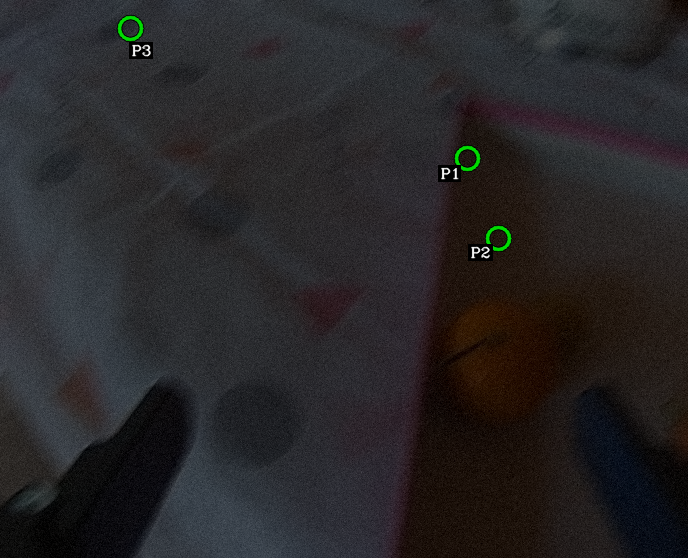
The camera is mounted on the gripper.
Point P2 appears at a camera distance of 0.235 meters.
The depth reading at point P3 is 0.366 meters.
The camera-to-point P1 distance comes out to 0.271 meters.
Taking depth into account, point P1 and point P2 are 0.058 meters apart.
